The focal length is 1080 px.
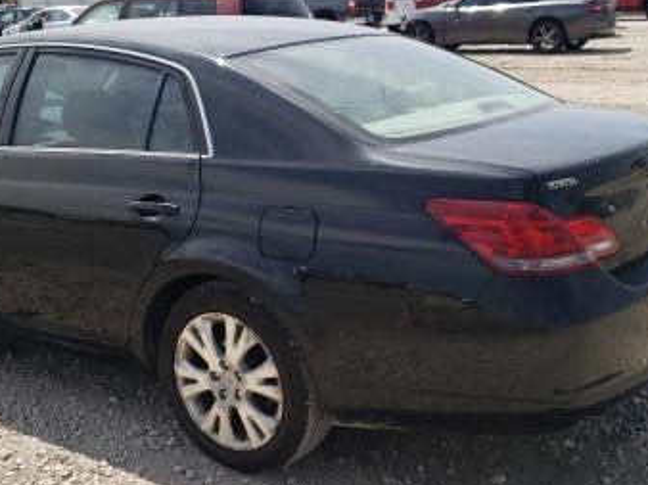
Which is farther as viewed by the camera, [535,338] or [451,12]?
[451,12]

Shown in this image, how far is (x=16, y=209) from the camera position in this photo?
448cm

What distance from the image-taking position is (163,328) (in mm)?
4071

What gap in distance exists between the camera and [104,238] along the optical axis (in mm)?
4158

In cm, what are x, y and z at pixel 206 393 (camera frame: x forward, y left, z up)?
(404, 44, -57)

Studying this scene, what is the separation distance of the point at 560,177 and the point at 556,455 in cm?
125

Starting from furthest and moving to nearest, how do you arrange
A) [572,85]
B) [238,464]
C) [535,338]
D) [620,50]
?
[620,50] → [572,85] → [238,464] → [535,338]

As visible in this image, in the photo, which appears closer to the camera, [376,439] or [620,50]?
[376,439]

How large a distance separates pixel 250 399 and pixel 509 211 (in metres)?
1.21

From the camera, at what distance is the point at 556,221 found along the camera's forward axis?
131 inches

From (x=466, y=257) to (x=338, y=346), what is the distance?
0.54m

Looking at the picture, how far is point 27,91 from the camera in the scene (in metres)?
4.63

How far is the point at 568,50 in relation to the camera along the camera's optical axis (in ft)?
75.2

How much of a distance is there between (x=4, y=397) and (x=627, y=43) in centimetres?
2162

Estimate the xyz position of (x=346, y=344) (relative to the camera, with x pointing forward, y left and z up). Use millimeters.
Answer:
(3550, -71, -333)

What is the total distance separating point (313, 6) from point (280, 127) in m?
25.1

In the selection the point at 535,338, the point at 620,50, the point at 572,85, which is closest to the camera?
the point at 535,338

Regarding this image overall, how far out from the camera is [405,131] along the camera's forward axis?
12.5 ft

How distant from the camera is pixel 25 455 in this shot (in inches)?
169

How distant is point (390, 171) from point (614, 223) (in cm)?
75

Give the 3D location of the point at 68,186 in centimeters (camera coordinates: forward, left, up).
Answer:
(430, 103, 22)

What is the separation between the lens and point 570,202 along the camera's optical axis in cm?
339
